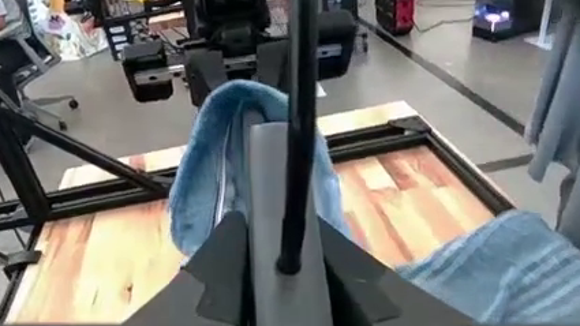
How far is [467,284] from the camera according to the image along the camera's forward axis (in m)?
0.585

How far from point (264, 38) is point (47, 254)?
0.587m

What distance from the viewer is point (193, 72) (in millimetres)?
335

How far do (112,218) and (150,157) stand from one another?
0.686ft

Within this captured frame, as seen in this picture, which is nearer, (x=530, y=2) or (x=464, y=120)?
(x=464, y=120)

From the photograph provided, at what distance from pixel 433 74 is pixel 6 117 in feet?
9.971

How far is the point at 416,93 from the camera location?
3.057 metres

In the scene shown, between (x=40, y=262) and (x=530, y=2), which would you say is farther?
(x=530, y=2)

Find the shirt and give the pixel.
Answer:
(228, 146)

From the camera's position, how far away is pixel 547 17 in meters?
3.471

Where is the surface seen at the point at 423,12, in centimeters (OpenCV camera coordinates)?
(126.5, -144.3, 439.9)

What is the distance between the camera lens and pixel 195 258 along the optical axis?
0.254ft

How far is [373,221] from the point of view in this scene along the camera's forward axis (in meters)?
0.704

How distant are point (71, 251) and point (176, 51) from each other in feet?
1.682

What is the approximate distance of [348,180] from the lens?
80.1 centimetres

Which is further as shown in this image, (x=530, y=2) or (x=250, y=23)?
(x=530, y=2)

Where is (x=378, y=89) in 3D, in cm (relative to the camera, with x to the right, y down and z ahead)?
(60.5, -51.5, 317.2)

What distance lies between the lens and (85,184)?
84.8cm
